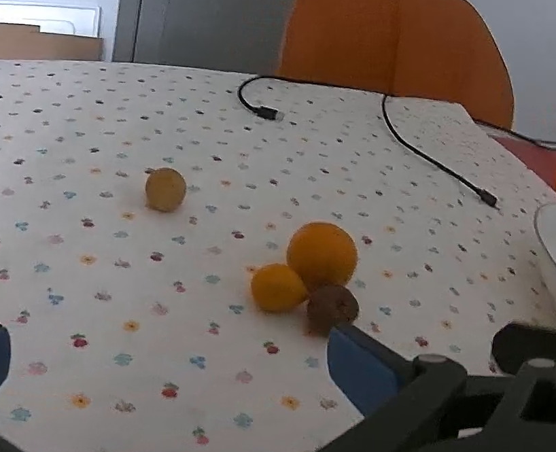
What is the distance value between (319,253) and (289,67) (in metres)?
0.480

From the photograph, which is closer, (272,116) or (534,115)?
(272,116)

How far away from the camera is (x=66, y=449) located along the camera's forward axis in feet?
0.519

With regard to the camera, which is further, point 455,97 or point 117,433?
point 455,97

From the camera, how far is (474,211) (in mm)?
417

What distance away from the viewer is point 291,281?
246mm

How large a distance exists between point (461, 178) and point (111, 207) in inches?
12.41

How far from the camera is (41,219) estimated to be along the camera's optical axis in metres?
0.257

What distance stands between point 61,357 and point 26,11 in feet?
5.067

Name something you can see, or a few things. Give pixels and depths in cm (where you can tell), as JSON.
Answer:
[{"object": "white plate", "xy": [551, 231]}, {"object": "dark brown-red fruit", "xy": [334, 307], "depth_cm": 24.1}, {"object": "orange chair", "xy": [395, 41], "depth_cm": 80.4}, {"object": "black cable", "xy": [489, 198]}, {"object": "yellowish-brown round fruit", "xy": [165, 190], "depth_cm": 28.9}]

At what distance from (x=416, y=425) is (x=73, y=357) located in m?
0.159

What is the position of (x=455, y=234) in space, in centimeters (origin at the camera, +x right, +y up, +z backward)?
(13.7, -0.7, -37.2)

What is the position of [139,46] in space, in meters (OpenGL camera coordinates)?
(-0.445, 0.600, -1.565)

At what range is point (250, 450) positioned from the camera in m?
0.183

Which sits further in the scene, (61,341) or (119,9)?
(119,9)

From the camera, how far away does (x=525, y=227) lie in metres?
0.424

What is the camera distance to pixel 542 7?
1024 mm

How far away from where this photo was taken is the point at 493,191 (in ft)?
1.528
